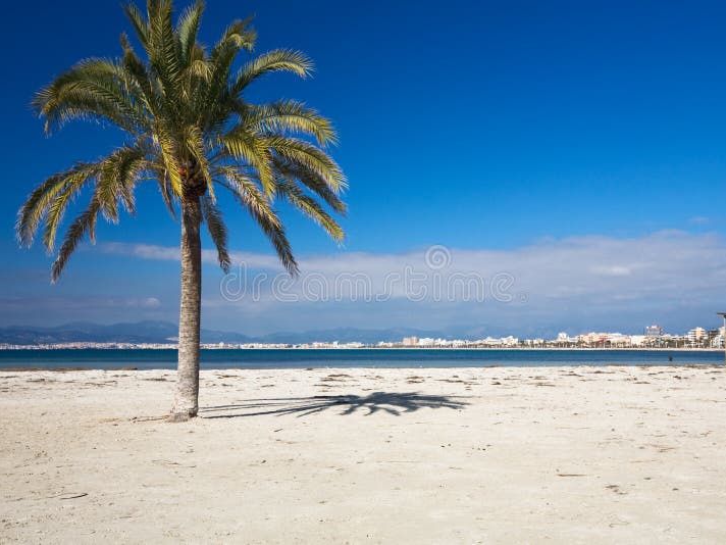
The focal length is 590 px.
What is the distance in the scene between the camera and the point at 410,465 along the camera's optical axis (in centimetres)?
869

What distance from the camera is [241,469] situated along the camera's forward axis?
859cm

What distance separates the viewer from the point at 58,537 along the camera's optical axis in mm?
5465

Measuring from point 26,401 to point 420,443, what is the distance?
1422cm

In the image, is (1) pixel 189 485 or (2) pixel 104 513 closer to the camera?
(2) pixel 104 513

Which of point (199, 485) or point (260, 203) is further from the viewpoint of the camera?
point (260, 203)

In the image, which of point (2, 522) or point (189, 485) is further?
point (189, 485)

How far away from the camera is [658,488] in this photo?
7.08m

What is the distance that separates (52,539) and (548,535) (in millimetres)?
4510

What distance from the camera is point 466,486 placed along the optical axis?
7347 millimetres

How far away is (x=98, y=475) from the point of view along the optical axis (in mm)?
8244

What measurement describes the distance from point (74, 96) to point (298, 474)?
32.0 feet

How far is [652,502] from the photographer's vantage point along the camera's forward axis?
21.1ft

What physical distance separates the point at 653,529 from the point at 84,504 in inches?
235

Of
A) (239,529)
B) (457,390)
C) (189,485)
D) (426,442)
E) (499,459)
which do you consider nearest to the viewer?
(239,529)

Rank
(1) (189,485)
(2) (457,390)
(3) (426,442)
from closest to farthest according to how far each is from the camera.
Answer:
1. (1) (189,485)
2. (3) (426,442)
3. (2) (457,390)

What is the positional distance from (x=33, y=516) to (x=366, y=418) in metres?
8.80

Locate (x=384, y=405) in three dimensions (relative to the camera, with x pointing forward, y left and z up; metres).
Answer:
(17.08, -0.64, -3.87)

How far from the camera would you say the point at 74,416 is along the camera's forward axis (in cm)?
1479

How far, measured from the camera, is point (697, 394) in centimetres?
2028

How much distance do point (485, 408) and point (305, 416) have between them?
16.7 ft

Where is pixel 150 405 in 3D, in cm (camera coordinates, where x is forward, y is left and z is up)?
(1739, 623, -390)

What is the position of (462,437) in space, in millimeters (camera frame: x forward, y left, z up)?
(11262, -1910, -3161)
